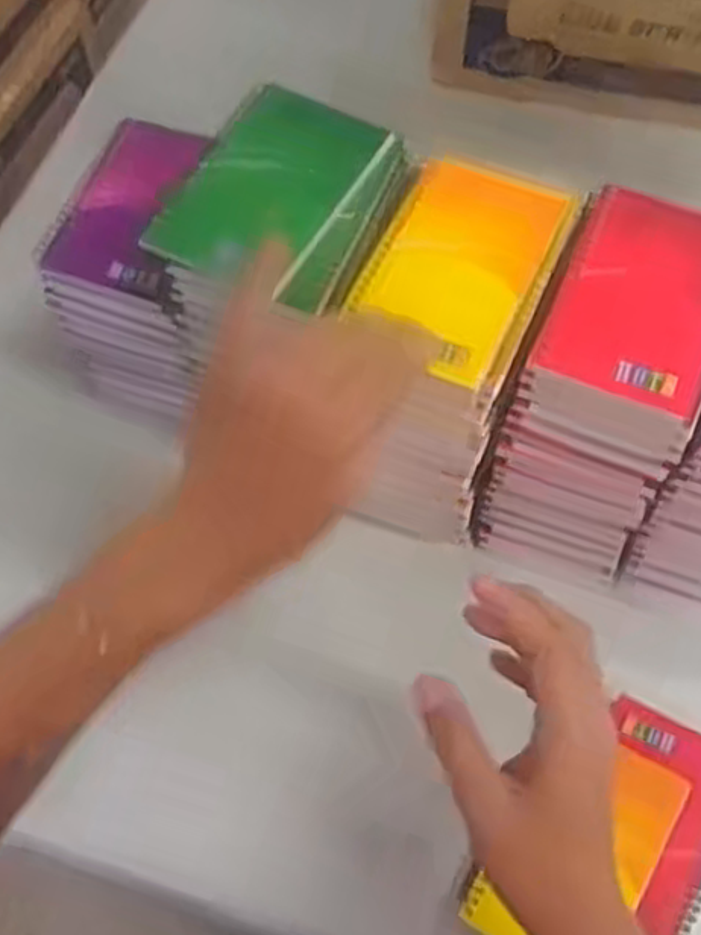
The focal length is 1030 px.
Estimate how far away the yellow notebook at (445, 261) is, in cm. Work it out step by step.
Edge pixels: (527, 180), (430, 375)
Physical span ≈ 11.4 cm
Span in pixels = sqrt((527 - 430)^2 + (375 - 180)^2) = 218 px
Distance = focal length * physical span / span in pixels = 1030 * 11.4 / 218 = 53.9 cm
